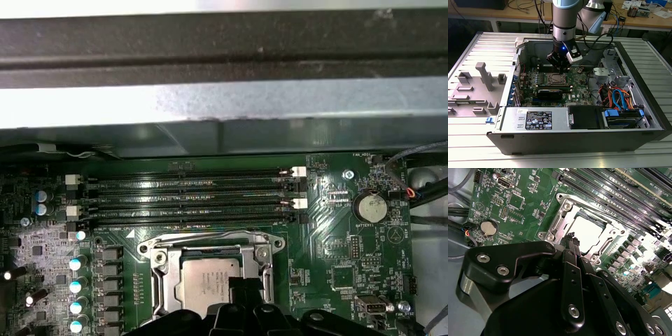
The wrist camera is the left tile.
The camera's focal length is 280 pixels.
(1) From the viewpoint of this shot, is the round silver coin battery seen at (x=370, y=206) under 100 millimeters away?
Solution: nope
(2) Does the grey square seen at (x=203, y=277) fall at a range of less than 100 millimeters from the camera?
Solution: nope
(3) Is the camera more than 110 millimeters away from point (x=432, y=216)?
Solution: yep
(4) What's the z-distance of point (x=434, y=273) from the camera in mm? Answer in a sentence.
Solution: It's about 210 millimeters away.
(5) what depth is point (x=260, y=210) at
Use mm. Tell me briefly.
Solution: Roughly 193 millimeters from the viewpoint.
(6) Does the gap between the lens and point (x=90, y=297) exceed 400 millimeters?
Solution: nope
